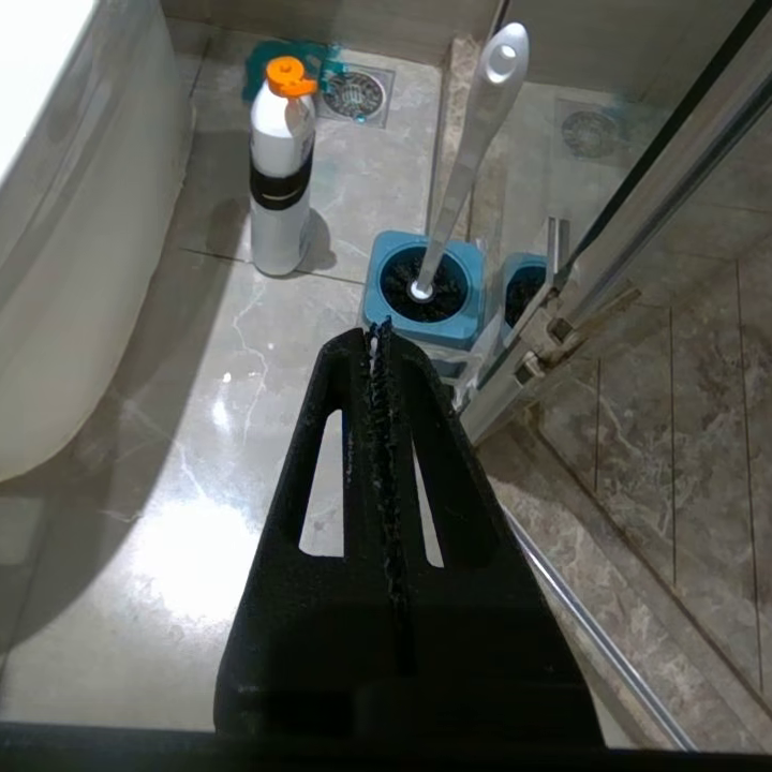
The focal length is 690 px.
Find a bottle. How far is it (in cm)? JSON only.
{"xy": [281, 110], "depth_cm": 60.0}
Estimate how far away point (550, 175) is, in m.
0.847
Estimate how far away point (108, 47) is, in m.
0.443
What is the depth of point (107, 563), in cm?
67.3
